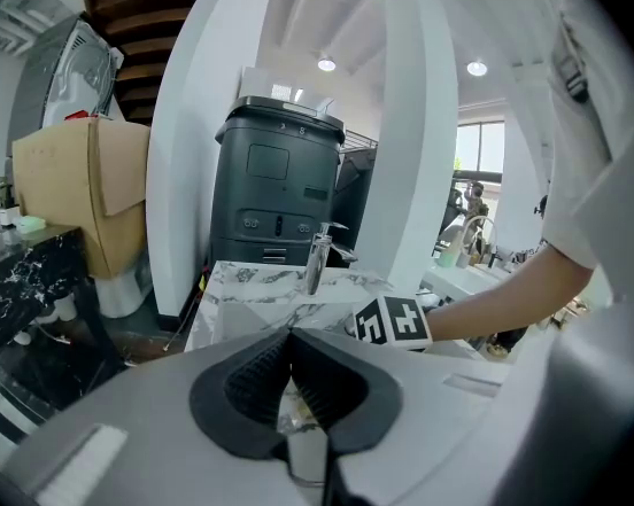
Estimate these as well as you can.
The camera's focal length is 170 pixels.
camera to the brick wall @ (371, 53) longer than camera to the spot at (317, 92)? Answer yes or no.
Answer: brick wall not found
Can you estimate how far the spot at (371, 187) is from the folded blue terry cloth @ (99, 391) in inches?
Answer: folded blue terry cloth not visible
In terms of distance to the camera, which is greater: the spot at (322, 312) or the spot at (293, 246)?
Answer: spot at (293, 246)
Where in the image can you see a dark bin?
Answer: (273, 185)
